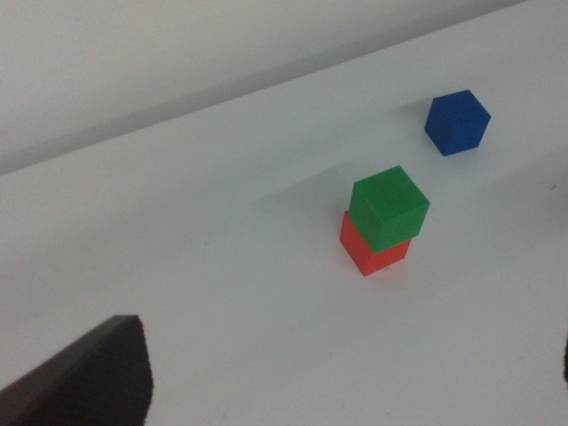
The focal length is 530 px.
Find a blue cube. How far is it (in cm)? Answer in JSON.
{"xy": [458, 116], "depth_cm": 61.3}
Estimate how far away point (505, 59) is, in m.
0.733
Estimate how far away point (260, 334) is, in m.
0.481
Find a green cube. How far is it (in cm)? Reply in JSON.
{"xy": [387, 202], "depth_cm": 46.2}
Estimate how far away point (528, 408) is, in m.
0.461
